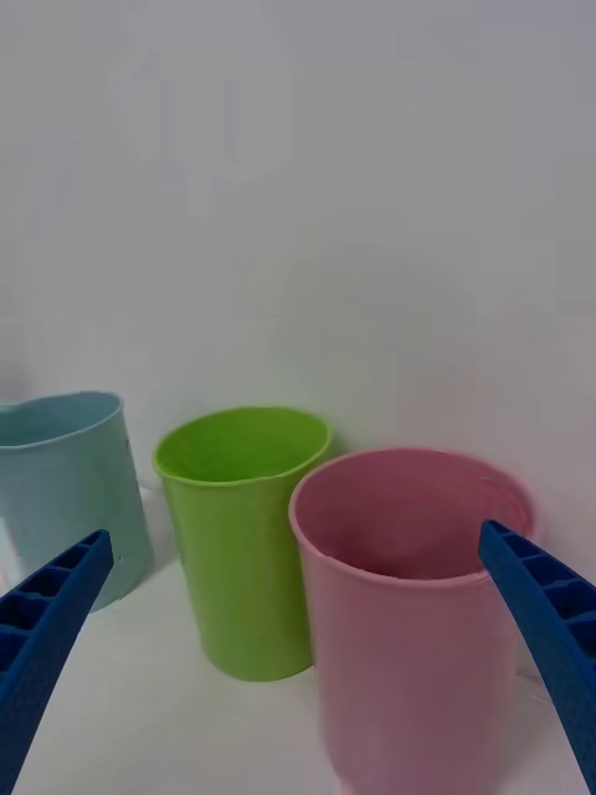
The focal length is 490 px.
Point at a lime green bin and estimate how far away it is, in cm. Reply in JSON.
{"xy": [242, 559], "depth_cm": 40.8}
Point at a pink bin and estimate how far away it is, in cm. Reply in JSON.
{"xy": [411, 646], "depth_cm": 28.3}
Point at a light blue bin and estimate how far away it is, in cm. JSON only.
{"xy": [62, 486], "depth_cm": 51.1}
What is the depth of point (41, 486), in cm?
50.3
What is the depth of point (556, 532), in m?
0.386
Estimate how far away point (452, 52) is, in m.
0.330
